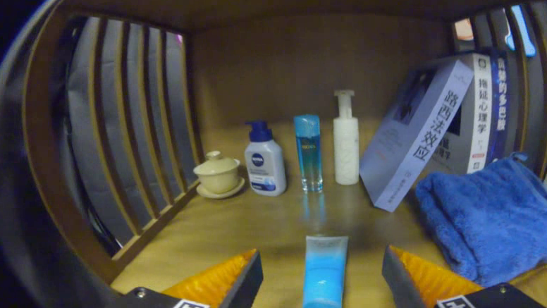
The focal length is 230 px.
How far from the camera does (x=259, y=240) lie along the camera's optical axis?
0.26 m

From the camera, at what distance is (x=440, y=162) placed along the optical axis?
1.035ft

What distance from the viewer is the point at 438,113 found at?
0.22 metres

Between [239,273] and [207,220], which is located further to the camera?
[207,220]

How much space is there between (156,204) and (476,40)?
0.59 metres

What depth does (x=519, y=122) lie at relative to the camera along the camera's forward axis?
0.17m

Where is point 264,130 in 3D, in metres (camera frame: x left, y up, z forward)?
(0.014, 0.041, 0.352)

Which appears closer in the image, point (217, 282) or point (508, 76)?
point (217, 282)

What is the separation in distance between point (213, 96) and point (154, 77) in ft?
0.46

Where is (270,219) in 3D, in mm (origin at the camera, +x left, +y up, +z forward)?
(7, -103, 308)

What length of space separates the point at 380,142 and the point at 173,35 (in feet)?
1.48

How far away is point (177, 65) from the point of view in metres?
0.40

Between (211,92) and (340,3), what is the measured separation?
0.988 feet

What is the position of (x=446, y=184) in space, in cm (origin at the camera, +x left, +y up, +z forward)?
(-18.6, -3.6, 19.8)

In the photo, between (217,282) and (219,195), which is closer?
(217,282)

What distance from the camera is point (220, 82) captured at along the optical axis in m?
0.42

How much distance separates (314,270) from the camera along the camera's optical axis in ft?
0.55

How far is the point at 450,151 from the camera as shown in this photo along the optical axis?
280 millimetres

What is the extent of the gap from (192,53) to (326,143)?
0.34 meters

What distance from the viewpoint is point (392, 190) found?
263mm

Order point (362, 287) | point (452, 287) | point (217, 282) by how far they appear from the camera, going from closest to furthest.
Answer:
1. point (452, 287)
2. point (217, 282)
3. point (362, 287)

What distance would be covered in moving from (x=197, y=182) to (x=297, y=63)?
31.3 cm

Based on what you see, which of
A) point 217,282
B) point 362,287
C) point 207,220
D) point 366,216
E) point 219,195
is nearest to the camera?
point 217,282
